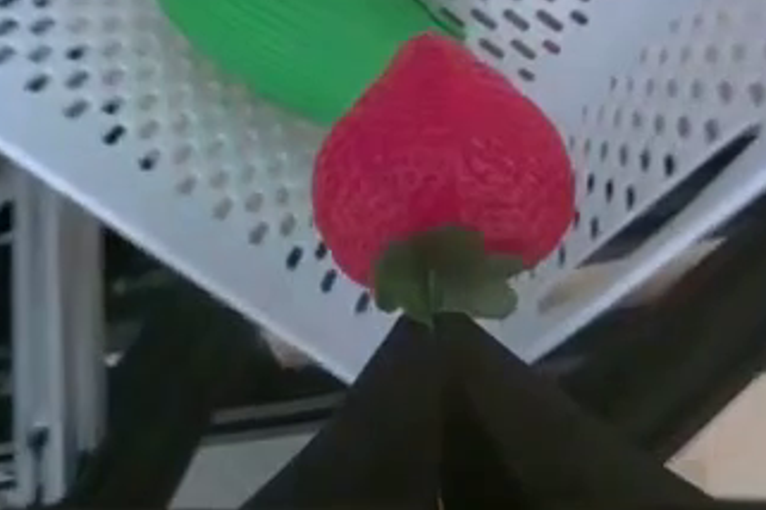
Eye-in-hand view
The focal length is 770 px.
what is distance of the red strawberry-like toy to the camera
Use a full sentence. Answer: The z-distance from the camera to the red strawberry-like toy is 4.2 inches.
width of the red strawberry-like toy? Use a full sentence. Answer: To grasp the red strawberry-like toy, the gripper must open about 1.4 inches.
